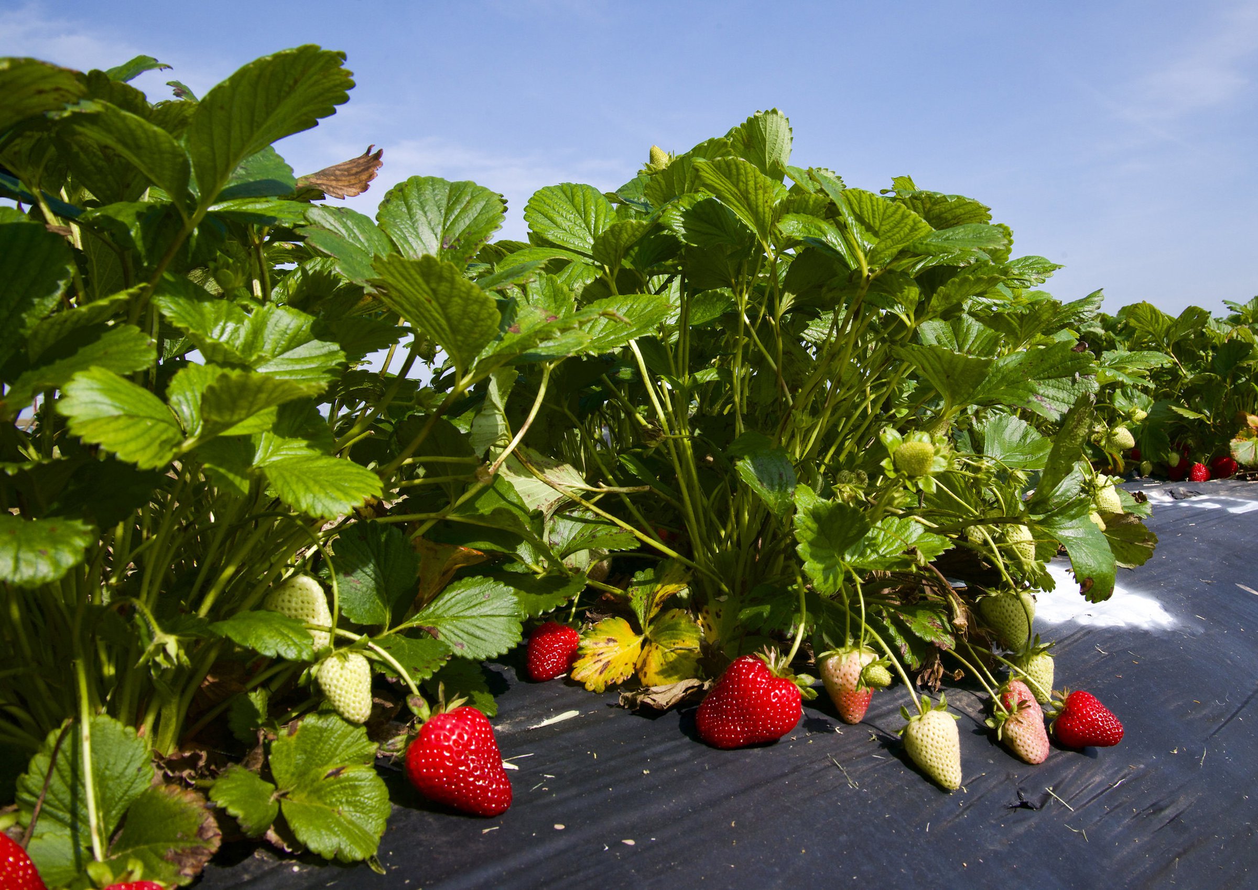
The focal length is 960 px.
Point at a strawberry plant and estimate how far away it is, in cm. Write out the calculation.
Pixel: (819, 417)
Edge pixels: (492, 246), (1106, 593)
Apparent span = √((1106 − 492)² + (593 − 246)²) = 705 px
True span ≈ 36.6 cm
Distance = focal length × true span / apparent span = 960 × 36.6 / 705 = 49.8 cm
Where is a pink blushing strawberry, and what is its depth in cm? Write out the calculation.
Pixel: (1022, 723)
Edge pixels: (1009, 681), (1034, 762)
Apparent span = √((1034 − 1009)² + (762 − 681)²) = 85 px
True span ≈ 4.1 cm
Distance = focal length × true span / apparent span = 960 × 4.1 / 85 = 46.3 cm
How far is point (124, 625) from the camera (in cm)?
30.7
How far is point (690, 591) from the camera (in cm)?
53.4
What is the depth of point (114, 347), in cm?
27.5
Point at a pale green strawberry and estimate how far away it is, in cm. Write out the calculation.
Pixel: (935, 743)
Edge pixels: (922, 696), (951, 790)
Apparent span = √((951 − 922)² + (790 − 696)²) = 98 px
True span ≈ 4.3 cm
Distance = focal length × true span / apparent span = 960 × 4.3 / 98 = 42.1 cm
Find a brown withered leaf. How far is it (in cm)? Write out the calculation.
Pixel: (664, 695)
Edge pixels: (620, 703), (711, 685)
Apparent span = √((711 − 620)² + (703 − 685)²) = 93 px
True span ≈ 4.5 cm
Distance = focal length × true span / apparent span = 960 × 4.5 / 93 = 46.5 cm
